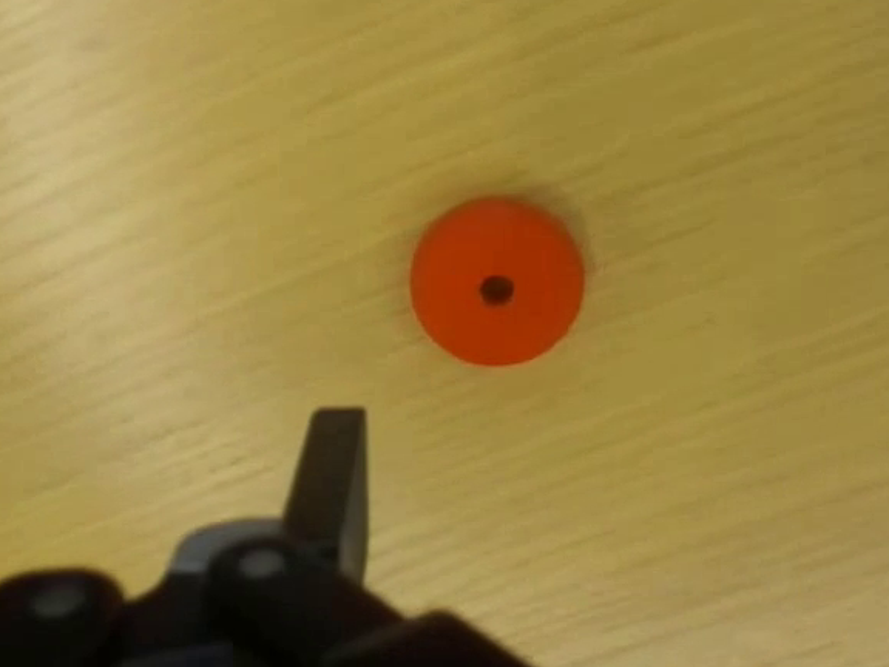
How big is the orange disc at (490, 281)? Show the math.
True size ≈ 3.6 cm
Edge pixels: (411, 281), (582, 281)
Size in pixels = 582 - 411 = 171 px
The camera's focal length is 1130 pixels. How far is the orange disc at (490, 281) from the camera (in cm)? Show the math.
Distance = focal length * true size / size in pixels = 1130 * 3.6 / 171 = 23.8 cm
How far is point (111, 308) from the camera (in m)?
0.25
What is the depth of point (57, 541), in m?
0.28
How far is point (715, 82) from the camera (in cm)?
23.6
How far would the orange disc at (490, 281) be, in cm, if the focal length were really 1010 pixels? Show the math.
Distance = focal length * true size / size in pixels = 1010 * 3.6 / 171 = 21.3 cm
